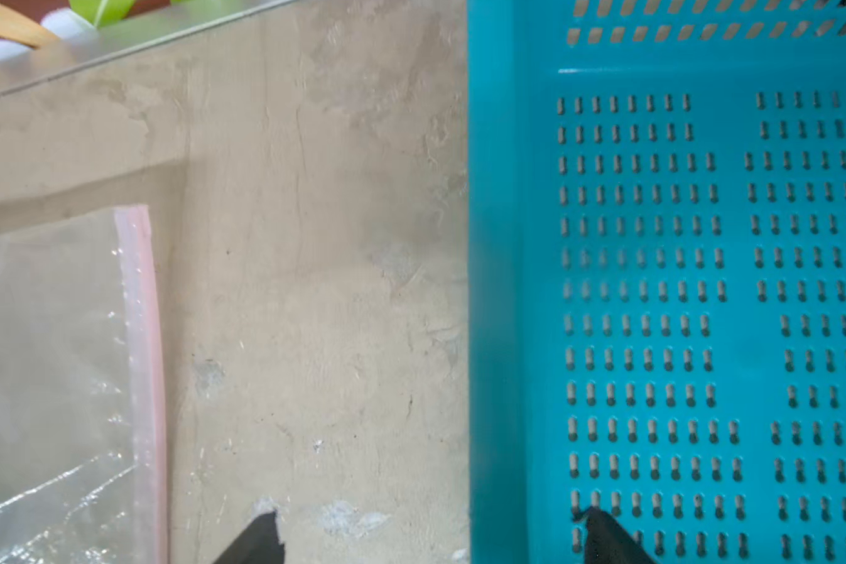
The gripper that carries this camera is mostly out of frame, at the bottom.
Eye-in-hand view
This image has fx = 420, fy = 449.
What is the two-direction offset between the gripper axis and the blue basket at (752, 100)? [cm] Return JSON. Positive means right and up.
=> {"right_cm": 16.0, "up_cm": 7.6}
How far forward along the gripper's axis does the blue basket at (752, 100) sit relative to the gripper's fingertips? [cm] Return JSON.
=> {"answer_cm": 17.0}
